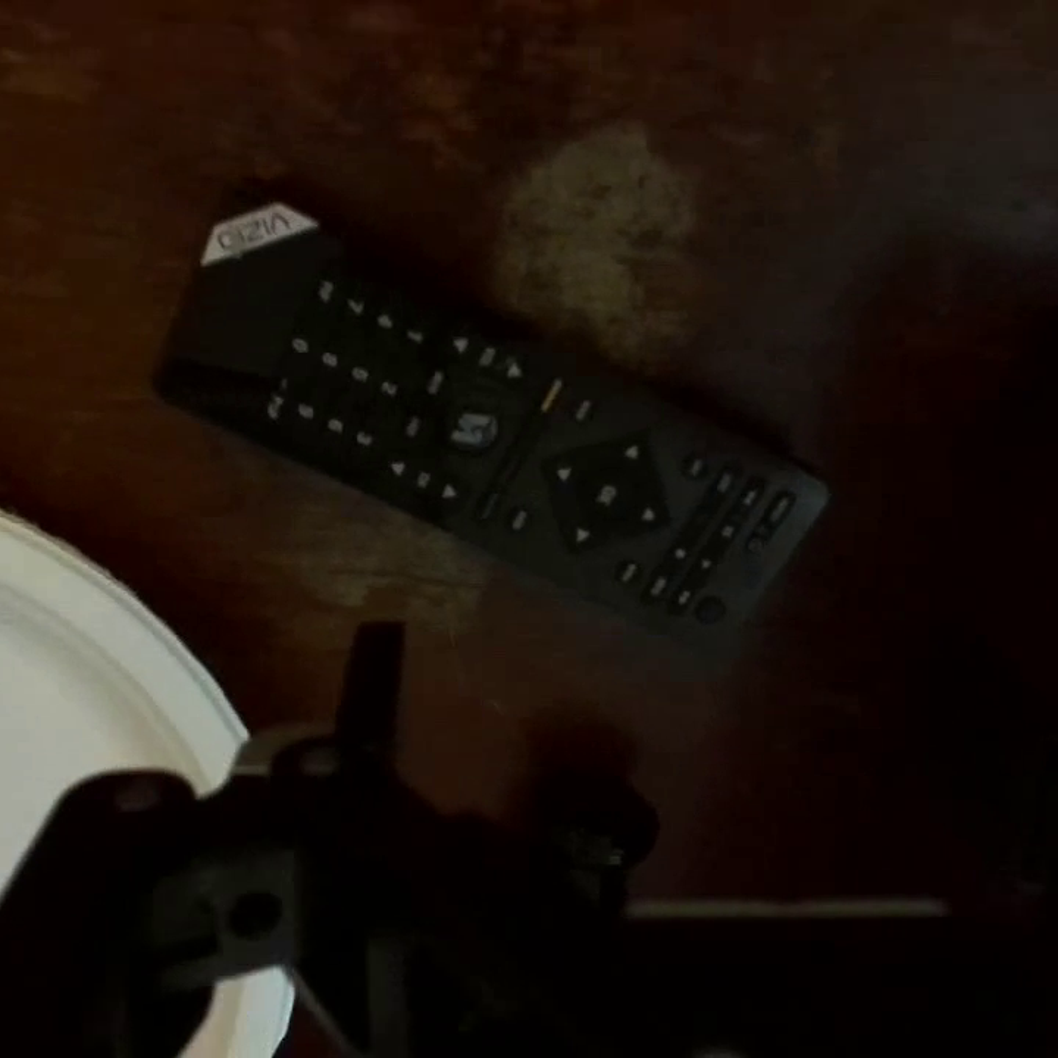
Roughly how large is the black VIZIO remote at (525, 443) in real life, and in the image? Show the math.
Physical size ≈ 16.3 cm
Edge pixels: (191, 286), (783, 564)
Apparent size = √((783 - 191)² + (564 - 286)²) = 654 px
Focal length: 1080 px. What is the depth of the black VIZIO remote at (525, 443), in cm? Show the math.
Depth = focal length · physical size / apparent size = 1080 · 16.3 / 654 = 26.9 cm
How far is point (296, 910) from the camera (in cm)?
11.7
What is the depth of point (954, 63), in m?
0.249
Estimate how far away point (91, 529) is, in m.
0.301
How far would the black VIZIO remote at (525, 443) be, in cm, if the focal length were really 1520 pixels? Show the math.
Depth = focal length · physical size / apparent size = 1520 · 16.3 / 654 = 37.9 cm
